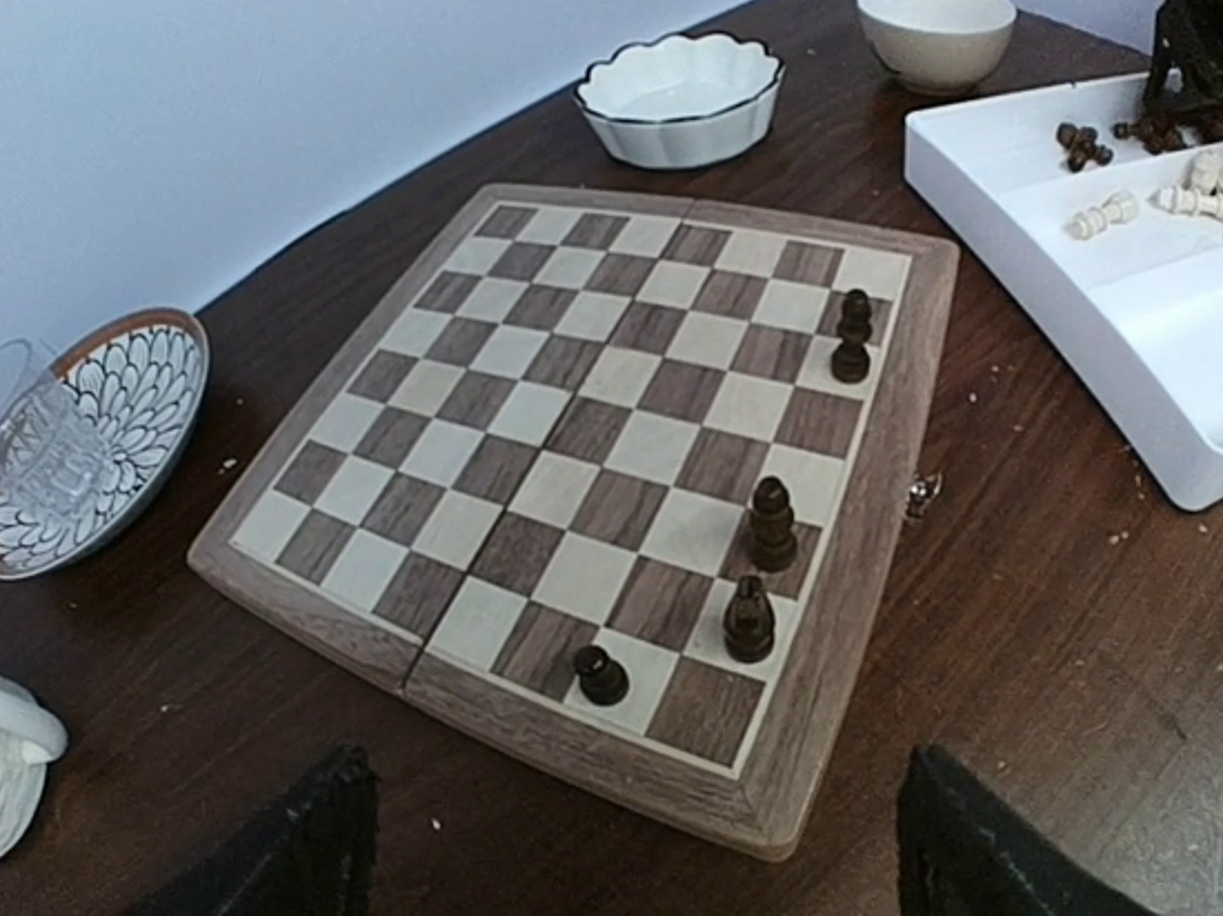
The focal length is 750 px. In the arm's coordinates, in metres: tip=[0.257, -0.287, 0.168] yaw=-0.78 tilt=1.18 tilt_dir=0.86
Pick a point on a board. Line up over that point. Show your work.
Board: at (510, 483)
Spot straight below the gripper: (723, 892)
Offset right in the picture ≈ -0.075 m
Offset up in the picture ≈ 0.154 m
Picture right, in the arm's axes = (cos(yaw), sin(yaw)) = (cos(-0.78), sin(-0.78)) = (0.711, -0.703)
Picture up, in the arm's axes = (-sin(yaw), cos(yaw)) = (0.703, 0.711)
Move = offset right × picture right + offset up × picture up = -0.075 × (0.711, -0.703) + 0.154 × (0.703, 0.711) = (0.055, 0.162) m
Goal = tip + move = (0.257, -0.287) + (0.055, 0.162) = (0.312, -0.125) m
Distance to move = √(0.055² + 0.162²) = 0.171 m
Lined up to begin with (within 0.02 m)? 0.171 ≥ 0.02, so no
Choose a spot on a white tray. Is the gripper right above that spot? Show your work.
White tray: at (1186, 325)
Spot straight below the gripper: (723, 892)
Offset right in the picture ≈ 0.254 m
Offset up in the picture ≈ 0.214 m
Picture right, in the arm's axes = (cos(yaw), sin(yaw)) = (cos(-0.78), sin(-0.78)) = (0.711, -0.703)
Picture up, in the arm's axes = (-sin(yaw), cos(yaw)) = (0.703, 0.711)
Move = offset right × picture right + offset up × picture up = 0.254 × (0.711, -0.703) + 0.214 × (0.703, 0.711) = (0.331, -0.026) m
Goal = tip + move = (0.257, -0.287) + (0.331, -0.026) = (0.588, -0.313) m
Distance to move = √(0.331² + (-0.026)²) = 0.332 m
Lined up (within 0.02 m)? 0.332 ≥ 0.02, so no
